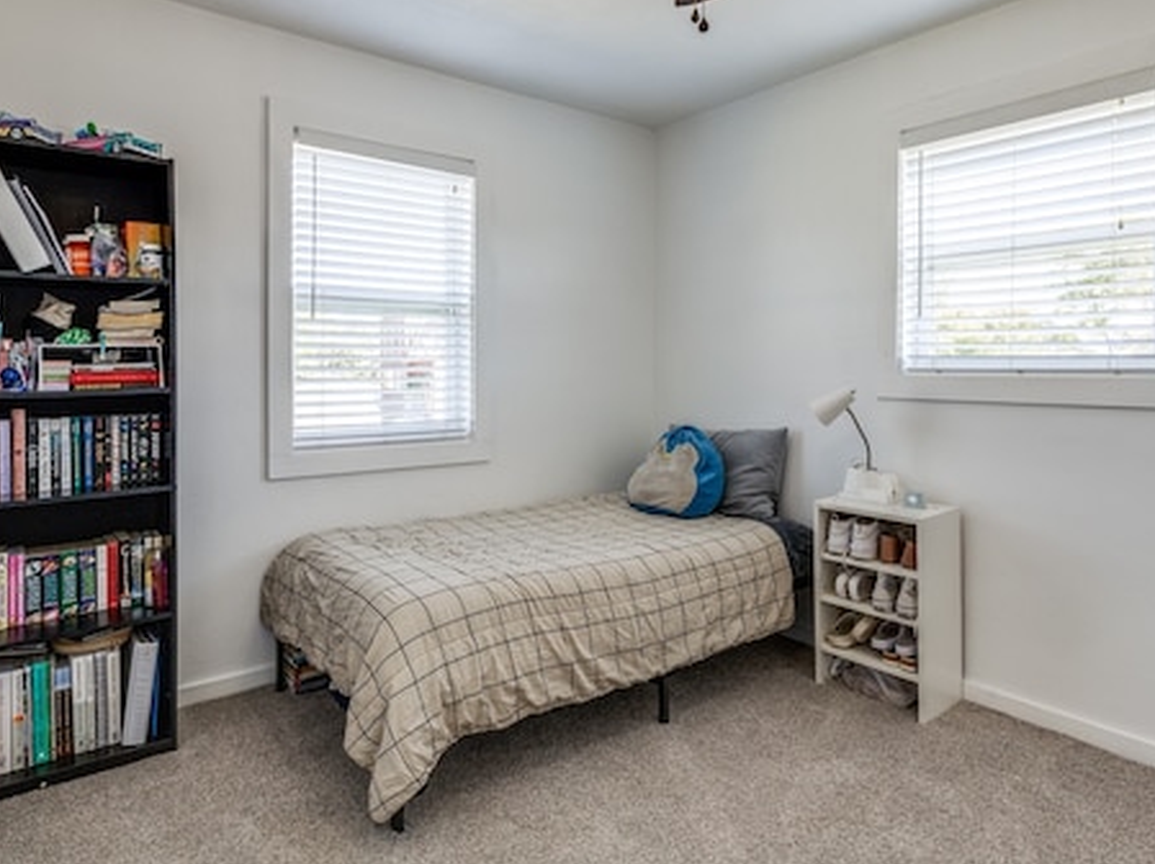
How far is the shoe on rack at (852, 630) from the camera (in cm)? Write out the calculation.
Endpoints: (829, 631), (876, 630)
Real size ≈ 17.9 cm
Apparent size = √((876 - 829)² + (631 - 630)²) = 47 px
Focal length ≈ 780 px
Depth = focal length × real size / apparent size = 780 × 17.9 / 47 = 297.1 cm
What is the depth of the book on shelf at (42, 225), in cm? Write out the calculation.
Endpoints: (17, 176), (64, 273)
Real size ≈ 32.2 cm
Apparent size = √((64 - 17)² + (273 - 176)²) = 108 px
Depth = focal length × real size / apparent size = 780 × 32.2 / 108 = 232.6 cm
